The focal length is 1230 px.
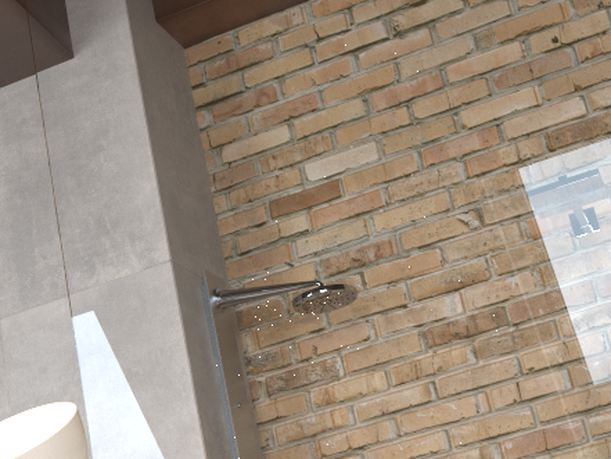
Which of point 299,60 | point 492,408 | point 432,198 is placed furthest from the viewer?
point 299,60

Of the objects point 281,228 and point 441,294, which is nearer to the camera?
point 441,294

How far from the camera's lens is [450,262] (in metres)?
2.55

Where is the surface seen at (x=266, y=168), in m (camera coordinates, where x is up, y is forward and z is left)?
(0.14, 2.77, 0.09)

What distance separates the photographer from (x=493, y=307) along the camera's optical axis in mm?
2491

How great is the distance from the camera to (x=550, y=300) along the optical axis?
2.45 metres

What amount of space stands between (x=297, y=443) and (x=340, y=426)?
0.10m

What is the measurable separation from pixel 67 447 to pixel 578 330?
1.01 meters

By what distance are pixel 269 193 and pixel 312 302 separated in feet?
0.92

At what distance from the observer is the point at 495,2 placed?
269 centimetres

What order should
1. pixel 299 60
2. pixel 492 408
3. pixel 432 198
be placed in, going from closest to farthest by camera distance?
pixel 492 408 → pixel 432 198 → pixel 299 60

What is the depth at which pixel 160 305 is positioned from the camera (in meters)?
2.77

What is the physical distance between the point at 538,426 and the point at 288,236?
2.27 feet

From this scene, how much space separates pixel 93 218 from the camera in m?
2.90

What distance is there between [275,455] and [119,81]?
100 centimetres

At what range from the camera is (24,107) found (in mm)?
3873

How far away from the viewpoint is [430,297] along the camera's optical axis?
254 centimetres

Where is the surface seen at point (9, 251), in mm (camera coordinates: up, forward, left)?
(-68, 3736, 894)

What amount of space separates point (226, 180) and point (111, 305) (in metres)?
0.39

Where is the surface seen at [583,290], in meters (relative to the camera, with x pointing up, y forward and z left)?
(-0.12, 2.43, -0.56)

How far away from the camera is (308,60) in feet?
9.24

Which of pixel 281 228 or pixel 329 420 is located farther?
pixel 281 228
